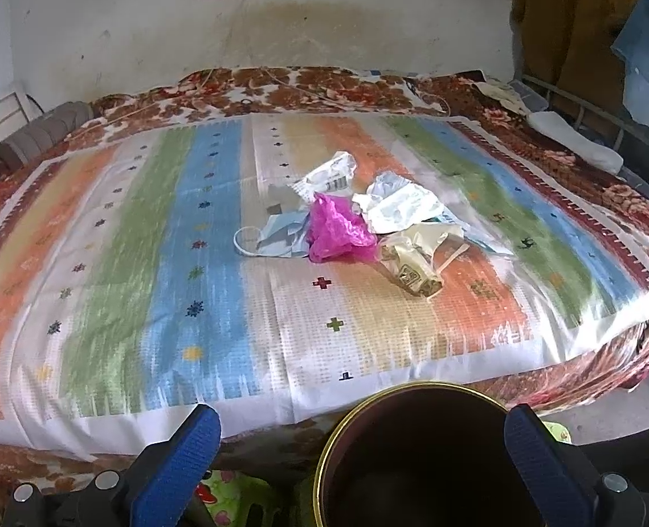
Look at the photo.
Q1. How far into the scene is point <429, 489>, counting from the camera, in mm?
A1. 449 mm.

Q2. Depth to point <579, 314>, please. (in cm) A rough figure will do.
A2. 39 cm.

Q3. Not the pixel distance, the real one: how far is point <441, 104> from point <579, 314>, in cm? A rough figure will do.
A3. 97 cm.

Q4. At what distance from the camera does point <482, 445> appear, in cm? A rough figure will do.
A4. 35 cm.

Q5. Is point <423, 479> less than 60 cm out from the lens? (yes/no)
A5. Yes.

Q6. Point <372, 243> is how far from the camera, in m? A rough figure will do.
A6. 0.39 m.

